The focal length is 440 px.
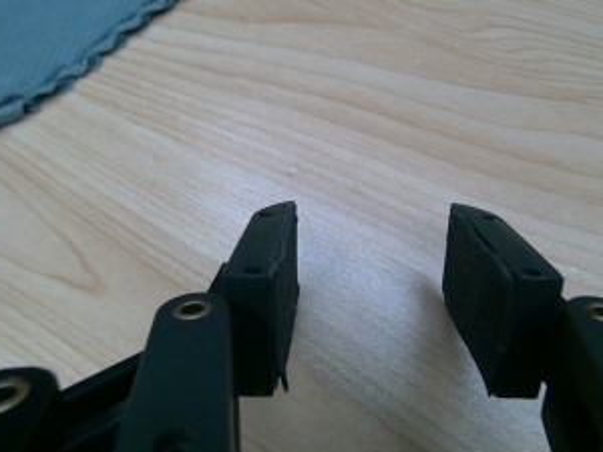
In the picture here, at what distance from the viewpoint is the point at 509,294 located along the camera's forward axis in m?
0.065

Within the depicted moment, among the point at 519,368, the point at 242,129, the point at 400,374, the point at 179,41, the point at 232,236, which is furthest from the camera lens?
the point at 179,41

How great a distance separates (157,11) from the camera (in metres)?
0.179

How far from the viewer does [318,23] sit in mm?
172

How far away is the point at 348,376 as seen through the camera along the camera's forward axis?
101 mm

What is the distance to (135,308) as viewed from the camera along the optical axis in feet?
0.373

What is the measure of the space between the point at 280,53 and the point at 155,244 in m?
0.086

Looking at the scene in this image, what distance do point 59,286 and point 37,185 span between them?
36 millimetres

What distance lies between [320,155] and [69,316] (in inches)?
3.20

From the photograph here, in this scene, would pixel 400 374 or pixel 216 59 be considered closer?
pixel 400 374

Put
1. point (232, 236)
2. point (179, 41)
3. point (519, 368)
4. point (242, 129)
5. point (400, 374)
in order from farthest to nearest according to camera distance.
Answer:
point (179, 41)
point (242, 129)
point (232, 236)
point (400, 374)
point (519, 368)

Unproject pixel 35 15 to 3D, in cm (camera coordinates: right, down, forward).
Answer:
(-10.4, -8.3, 18.0)

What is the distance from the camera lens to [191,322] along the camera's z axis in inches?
2.68

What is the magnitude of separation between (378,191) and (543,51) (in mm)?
95

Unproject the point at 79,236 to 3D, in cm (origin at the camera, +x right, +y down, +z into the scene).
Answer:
(-6.1, 0.3, 12.6)

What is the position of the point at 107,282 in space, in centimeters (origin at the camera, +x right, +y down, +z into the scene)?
(-5.0, 1.5, 11.8)

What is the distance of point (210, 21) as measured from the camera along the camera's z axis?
174 mm

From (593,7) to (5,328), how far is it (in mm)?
235

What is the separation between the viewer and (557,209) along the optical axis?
0.121 m

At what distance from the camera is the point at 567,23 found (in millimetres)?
167

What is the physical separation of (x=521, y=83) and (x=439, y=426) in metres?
0.120

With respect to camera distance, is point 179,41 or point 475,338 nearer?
point 475,338

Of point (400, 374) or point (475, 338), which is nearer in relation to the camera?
point (475, 338)
